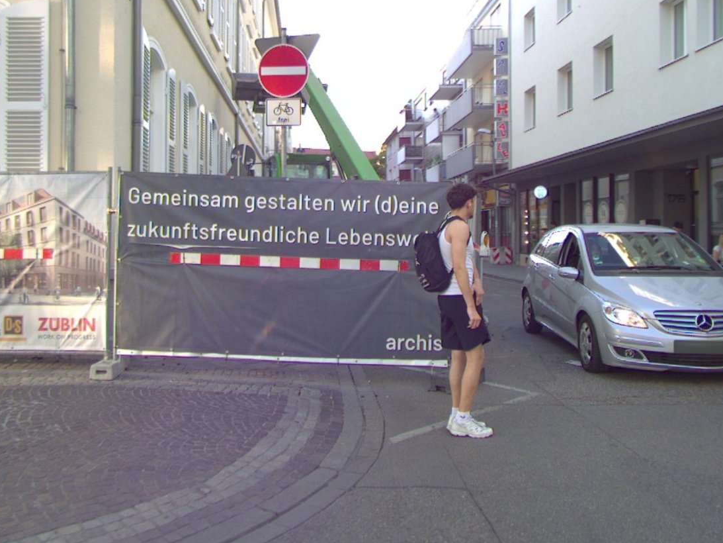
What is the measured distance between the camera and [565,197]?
24766mm

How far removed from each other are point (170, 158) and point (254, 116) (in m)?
17.1

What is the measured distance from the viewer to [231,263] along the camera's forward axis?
647cm

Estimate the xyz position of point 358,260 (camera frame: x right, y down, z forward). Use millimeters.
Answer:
(-35, -107, 6564)

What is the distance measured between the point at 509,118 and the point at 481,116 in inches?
179

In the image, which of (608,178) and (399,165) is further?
(399,165)

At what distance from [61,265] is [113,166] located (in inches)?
49.1

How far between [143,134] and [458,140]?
3360 cm

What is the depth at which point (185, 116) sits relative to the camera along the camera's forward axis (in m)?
12.0

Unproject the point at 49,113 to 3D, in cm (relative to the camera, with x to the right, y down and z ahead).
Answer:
(-344, -167, 687)

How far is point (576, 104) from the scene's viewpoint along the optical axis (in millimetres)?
23096

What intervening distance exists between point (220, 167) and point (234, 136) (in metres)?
3.59

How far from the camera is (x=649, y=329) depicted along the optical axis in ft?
22.4

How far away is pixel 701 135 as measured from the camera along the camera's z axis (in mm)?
16261

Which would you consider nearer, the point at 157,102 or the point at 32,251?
the point at 32,251

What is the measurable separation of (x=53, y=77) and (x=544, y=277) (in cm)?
681

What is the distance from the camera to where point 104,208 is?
21.0 ft

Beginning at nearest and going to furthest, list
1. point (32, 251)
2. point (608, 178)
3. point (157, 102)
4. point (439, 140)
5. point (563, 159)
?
point (32, 251) → point (157, 102) → point (563, 159) → point (608, 178) → point (439, 140)

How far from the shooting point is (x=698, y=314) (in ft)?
22.3

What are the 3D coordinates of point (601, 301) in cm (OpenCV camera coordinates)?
(253, 29, 729)

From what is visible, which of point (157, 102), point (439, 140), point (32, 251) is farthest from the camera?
point (439, 140)

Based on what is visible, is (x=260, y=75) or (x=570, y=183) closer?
(x=260, y=75)

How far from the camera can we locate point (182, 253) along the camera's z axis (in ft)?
21.1
